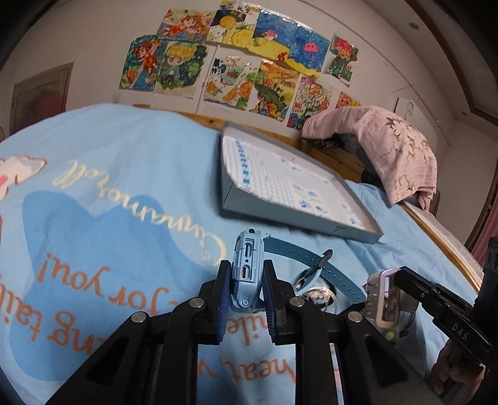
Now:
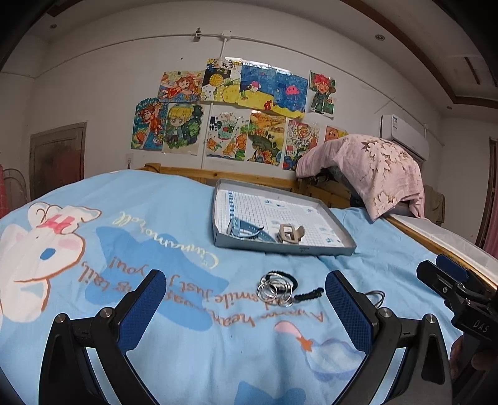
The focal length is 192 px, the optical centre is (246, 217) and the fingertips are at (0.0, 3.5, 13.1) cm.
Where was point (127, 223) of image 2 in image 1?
[77, 181]
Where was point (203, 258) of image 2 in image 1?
[204, 246]
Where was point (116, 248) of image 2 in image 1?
[51, 233]
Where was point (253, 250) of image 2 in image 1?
[275, 222]
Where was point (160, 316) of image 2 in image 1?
out of view
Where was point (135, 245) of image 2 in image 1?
[86, 223]
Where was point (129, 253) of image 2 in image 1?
[74, 241]
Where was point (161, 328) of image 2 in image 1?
out of view
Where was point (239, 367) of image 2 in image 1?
out of view
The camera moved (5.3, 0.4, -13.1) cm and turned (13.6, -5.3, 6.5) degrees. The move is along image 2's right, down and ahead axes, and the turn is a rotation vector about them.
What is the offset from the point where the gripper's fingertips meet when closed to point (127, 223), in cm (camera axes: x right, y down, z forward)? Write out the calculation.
Match in image 1: (77, 181)
Lens distortion: too large to triangulate
Depth ≈ 26.4 cm
Right of the camera ≈ -18.8 cm
Down from the camera ≈ 0.9 cm
From the fingertips = (right, down, depth) - fingertips = (-18.8, 0.9, 26.4) - (0.0, 3.5, 13.1) = (-18.8, -2.6, 13.3) cm
Between the fingers? no
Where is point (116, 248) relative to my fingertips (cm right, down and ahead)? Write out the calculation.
Match in image 1: (51, 233)
Lens distortion: large, but it mostly cancels out here
With the camera's turn undone = (51, 233) rotated by (-13.6, 5.3, -6.5) degrees = (79, 298)
Shift in y = 298 - 248 = 50 px
Pixels from centre = 298 - 217 = 81 px
Depth = (focal length * move down - pixels from centre * move ahead) / shift = (192 * 0.4 - 81 * (-13.1)) / 50 = (76.8 - (-1061.1)) / 50 = 1137.9 / 50 = 22.8 cm
Right of the camera ≈ -18.6 cm
Down from the camera ≈ 4.4 cm
From the fingertips = (right, down, depth) - fingertips = (-18.6, 4.4, 22.8) - (0.0, 3.5, 13.1) = (-18.6, 0.9, 9.7) cm
Between the fingers? no
